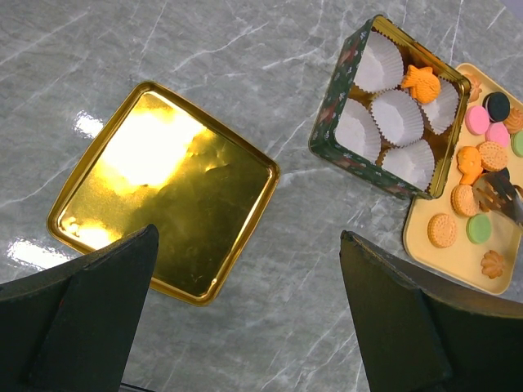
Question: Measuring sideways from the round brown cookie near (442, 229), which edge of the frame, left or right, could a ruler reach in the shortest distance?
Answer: right

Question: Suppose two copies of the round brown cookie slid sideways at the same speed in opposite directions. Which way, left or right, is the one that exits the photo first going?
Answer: right

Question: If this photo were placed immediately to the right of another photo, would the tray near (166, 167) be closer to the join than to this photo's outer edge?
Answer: yes

